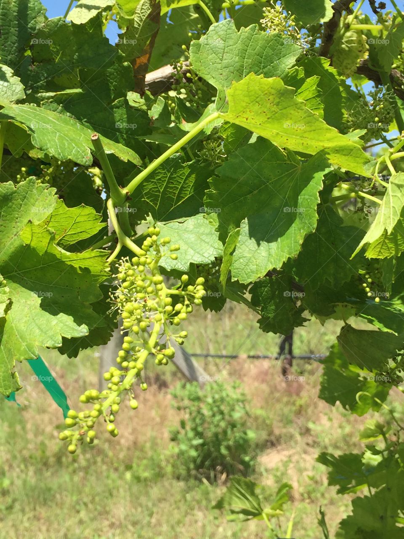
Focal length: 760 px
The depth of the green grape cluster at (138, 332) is 18.5 inches.
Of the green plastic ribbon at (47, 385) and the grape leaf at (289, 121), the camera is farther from the green plastic ribbon.
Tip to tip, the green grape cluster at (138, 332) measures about 5.7 inches.
